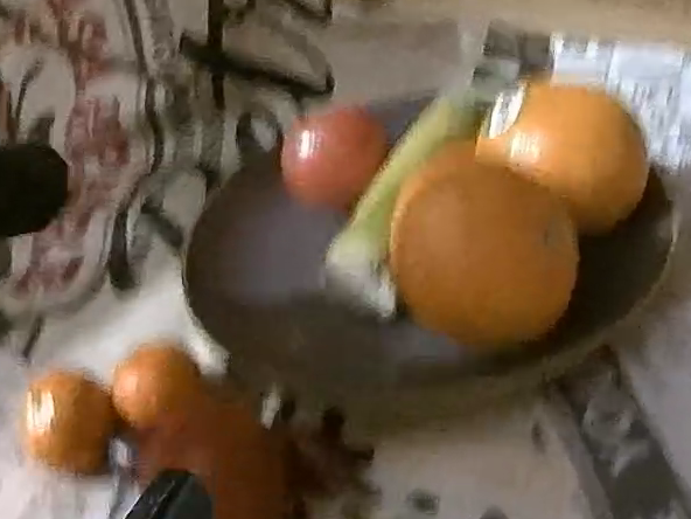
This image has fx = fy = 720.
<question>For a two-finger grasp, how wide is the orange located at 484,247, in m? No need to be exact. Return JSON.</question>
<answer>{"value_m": 0.06}</answer>
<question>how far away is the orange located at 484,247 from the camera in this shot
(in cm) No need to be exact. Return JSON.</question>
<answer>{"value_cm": 20}</answer>
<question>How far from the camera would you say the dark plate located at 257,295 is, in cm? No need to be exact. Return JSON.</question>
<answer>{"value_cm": 27}</answer>
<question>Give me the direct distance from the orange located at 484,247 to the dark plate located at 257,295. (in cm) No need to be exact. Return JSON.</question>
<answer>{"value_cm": 11}</answer>
